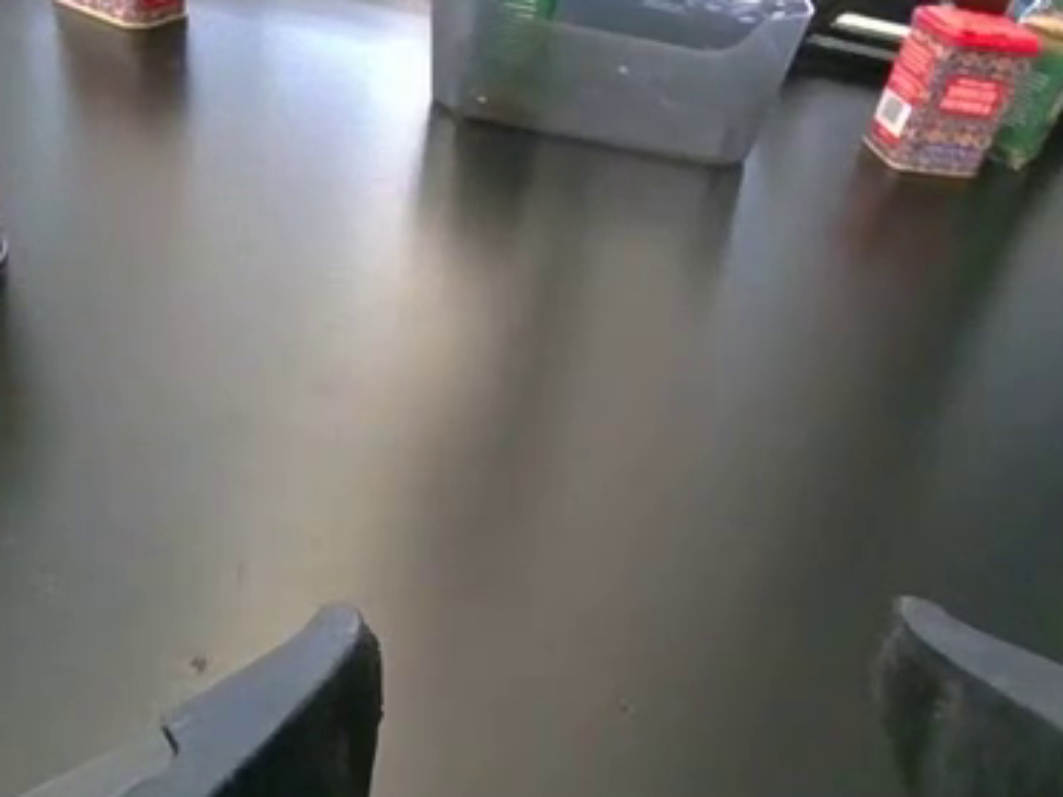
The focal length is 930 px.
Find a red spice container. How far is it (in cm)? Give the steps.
Pixel: (969, 50)
Endpoints: (892, 69), (1001, 113)
Size in pixels = sqrt((1001 - 892)**2 + (113 - 69)**2) = 118 px
Physical size ~ 8.0 cm
Depth = focal length * physical size / size in pixels = 930 * 8.0 / 118 = 63.1 cm
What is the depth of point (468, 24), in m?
0.531
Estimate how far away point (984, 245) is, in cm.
58.0
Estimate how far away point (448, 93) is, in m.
0.566
